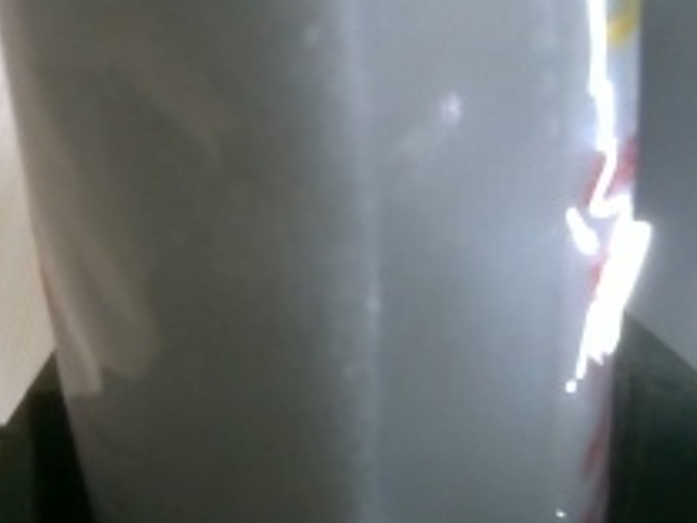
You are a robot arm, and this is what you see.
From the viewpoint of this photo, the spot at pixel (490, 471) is 2.6 inches away.
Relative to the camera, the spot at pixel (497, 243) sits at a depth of 2.5 inches.
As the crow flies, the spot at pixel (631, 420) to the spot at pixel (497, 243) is 1.1 inches.
